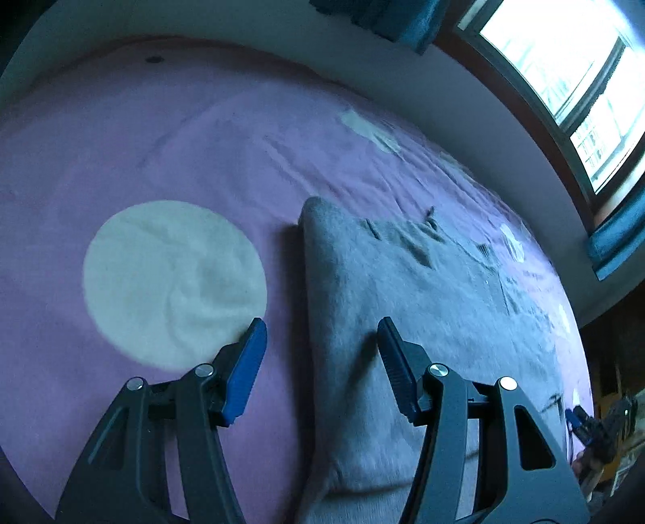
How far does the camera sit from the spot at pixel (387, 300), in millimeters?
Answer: 144 millimeters
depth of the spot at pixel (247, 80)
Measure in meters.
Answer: 0.274 meters
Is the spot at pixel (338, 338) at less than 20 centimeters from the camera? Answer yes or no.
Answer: yes
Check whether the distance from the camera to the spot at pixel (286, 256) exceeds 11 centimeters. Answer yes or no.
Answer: yes
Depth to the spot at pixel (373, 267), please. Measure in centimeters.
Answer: 15.4 centimeters
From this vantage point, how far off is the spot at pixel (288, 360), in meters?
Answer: 0.112 meters
